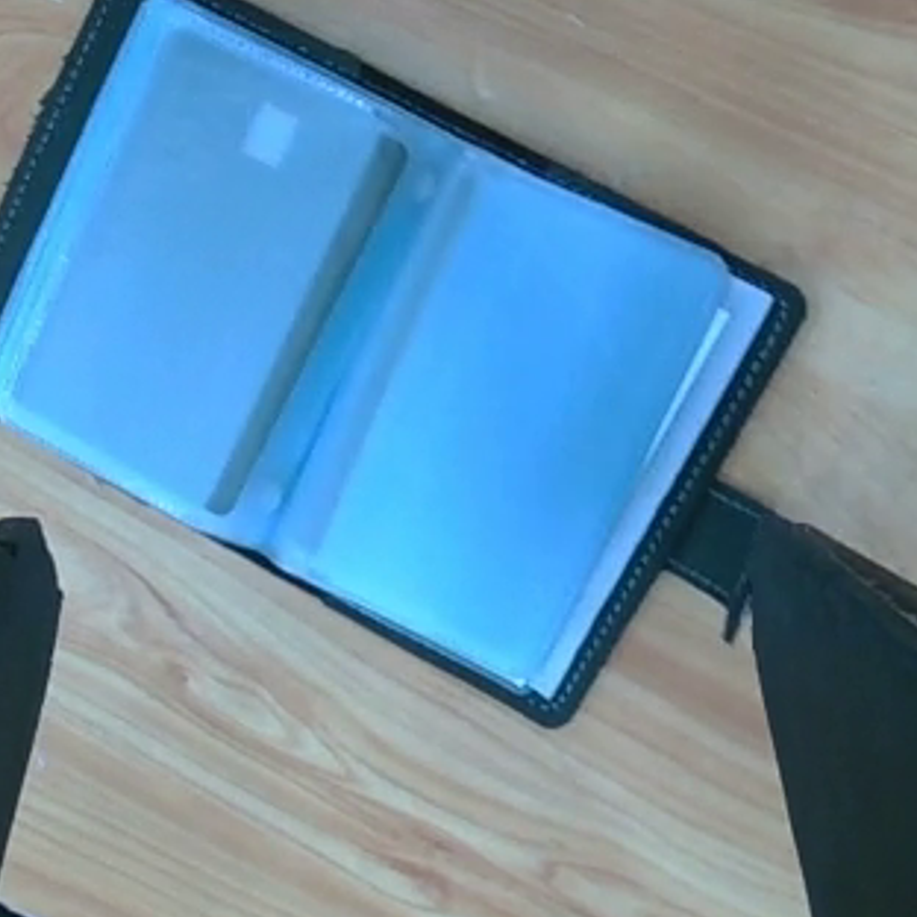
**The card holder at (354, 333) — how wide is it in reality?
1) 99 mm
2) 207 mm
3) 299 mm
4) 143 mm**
1

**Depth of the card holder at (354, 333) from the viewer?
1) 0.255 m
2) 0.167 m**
1

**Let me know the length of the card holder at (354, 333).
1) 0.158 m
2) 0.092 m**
1

